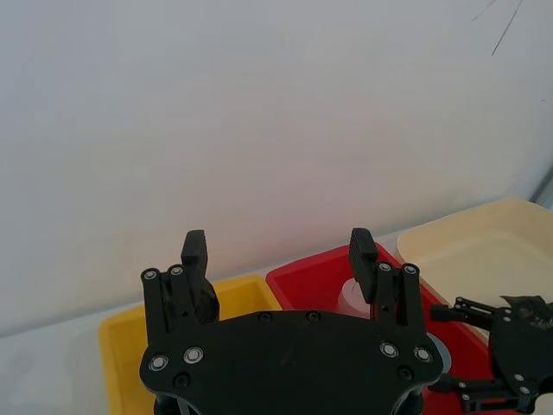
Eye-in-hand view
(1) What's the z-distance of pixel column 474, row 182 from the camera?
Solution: I'd say 671 millimeters.
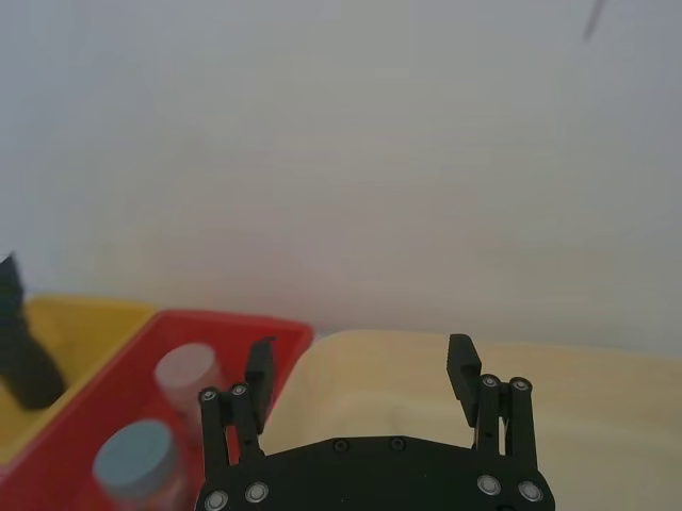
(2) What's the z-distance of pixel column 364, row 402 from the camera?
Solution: I'd say 393 millimeters.
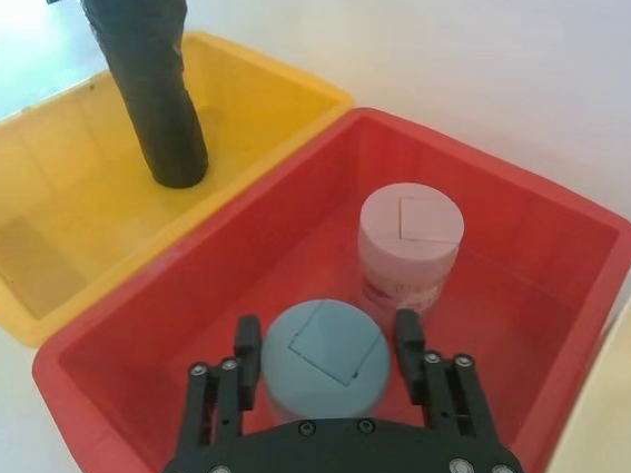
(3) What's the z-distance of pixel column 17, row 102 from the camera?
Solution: I'd say 447 millimeters.
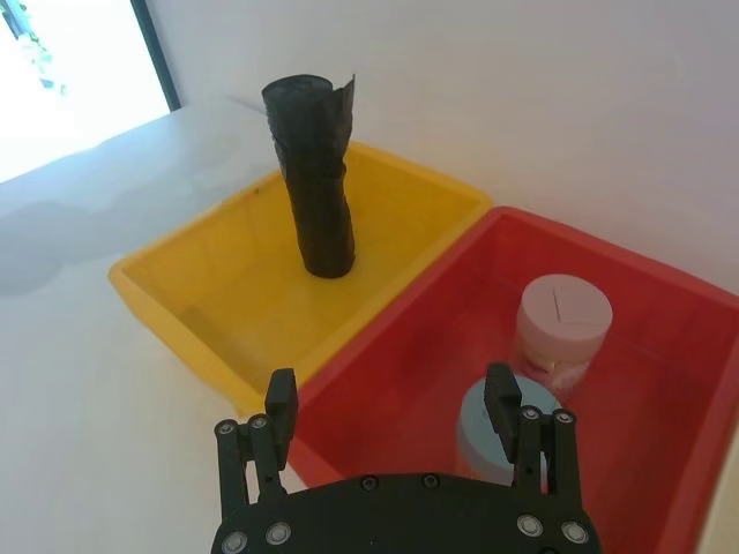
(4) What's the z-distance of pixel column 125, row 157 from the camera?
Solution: I'd say 616 millimeters.
